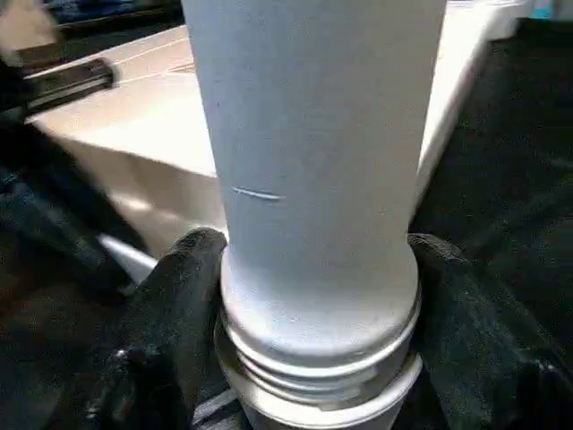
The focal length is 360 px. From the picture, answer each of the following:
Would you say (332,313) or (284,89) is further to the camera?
(332,313)

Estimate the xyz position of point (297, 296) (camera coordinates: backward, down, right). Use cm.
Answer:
(-6.5, 1.5, 0.2)

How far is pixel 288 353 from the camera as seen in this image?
0.068m

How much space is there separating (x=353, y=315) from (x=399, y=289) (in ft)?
0.037

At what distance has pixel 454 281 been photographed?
7.0cm

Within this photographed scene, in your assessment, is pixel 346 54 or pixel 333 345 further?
pixel 333 345

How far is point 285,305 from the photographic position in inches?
2.63

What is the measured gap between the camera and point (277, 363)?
0.070 metres

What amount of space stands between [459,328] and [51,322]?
170 mm

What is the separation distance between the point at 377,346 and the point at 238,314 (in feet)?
0.093

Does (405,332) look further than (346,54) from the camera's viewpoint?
Yes

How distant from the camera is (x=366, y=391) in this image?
7.3cm

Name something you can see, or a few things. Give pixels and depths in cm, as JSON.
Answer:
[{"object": "leg", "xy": [313, 179], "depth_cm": 5.1}]

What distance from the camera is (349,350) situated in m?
0.067

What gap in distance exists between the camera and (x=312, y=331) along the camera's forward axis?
2.62 inches

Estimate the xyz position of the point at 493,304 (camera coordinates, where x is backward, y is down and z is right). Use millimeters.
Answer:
(-63, 15, 37)

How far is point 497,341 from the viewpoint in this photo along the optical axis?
5.8cm
